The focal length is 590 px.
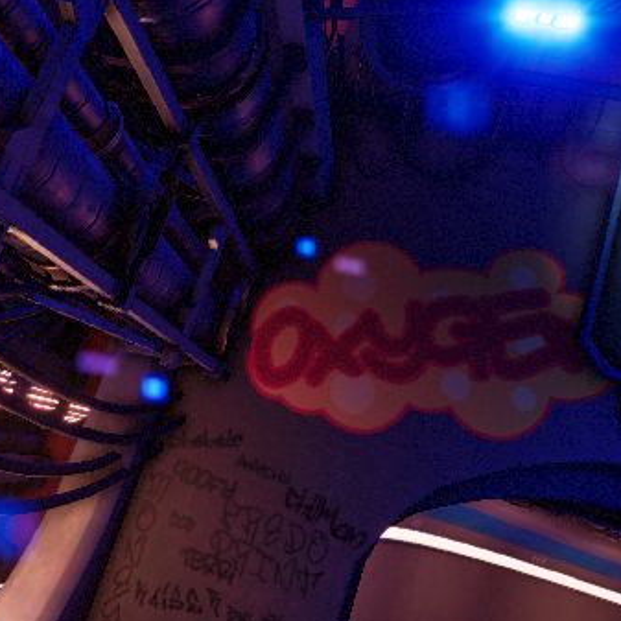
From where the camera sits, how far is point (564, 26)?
750cm

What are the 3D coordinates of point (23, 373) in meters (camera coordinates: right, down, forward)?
(-3.35, 0.73, 6.48)

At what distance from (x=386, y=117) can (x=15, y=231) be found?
1058cm

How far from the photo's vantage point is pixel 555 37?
16.2m

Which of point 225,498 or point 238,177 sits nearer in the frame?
point 238,177

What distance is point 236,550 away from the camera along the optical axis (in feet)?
37.4

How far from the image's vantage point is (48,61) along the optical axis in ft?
14.6

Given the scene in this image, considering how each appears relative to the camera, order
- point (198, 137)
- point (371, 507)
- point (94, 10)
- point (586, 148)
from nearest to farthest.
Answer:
point (94, 10)
point (198, 137)
point (371, 507)
point (586, 148)

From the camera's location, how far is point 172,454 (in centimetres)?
1196

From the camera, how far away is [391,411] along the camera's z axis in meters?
11.9

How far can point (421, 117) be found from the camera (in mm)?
13529

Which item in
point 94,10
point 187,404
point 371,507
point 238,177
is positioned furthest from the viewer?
point 187,404

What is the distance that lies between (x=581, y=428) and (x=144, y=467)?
27.8ft

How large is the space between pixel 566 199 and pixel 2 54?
37.3 feet

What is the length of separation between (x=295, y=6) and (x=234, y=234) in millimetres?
3740

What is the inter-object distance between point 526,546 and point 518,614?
485cm

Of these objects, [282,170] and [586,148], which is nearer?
[282,170]

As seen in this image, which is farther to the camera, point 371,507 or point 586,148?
point 586,148

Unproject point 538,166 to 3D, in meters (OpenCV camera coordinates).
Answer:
(4.70, -3.02, 13.06)

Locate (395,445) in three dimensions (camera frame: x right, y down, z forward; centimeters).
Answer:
(156, 261, 1173)

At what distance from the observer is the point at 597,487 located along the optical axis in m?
13.7

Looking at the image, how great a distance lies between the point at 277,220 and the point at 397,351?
11.9 ft

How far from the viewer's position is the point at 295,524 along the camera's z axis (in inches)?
451
